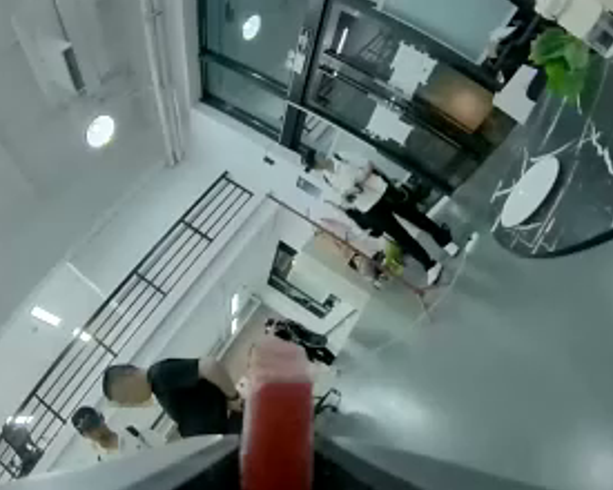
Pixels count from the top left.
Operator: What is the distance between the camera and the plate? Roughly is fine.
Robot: ~0.6 metres
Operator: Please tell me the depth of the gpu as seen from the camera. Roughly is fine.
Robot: not in view
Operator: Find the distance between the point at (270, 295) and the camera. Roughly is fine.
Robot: ~5.9 metres
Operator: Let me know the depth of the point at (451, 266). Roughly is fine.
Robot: ~3.1 metres
